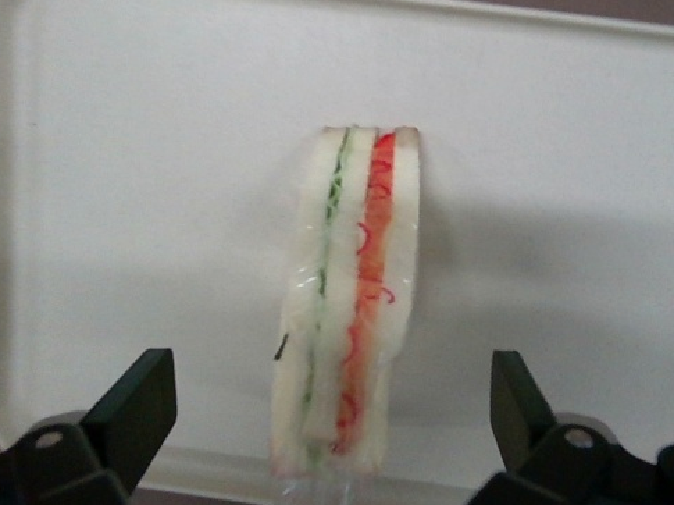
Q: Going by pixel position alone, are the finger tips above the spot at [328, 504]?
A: yes
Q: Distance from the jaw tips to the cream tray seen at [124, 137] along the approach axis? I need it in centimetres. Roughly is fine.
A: approximately 12 cm
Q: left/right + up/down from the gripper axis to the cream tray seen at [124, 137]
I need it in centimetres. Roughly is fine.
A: left 11 cm and up 6 cm
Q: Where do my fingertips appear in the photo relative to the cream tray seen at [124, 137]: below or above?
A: below
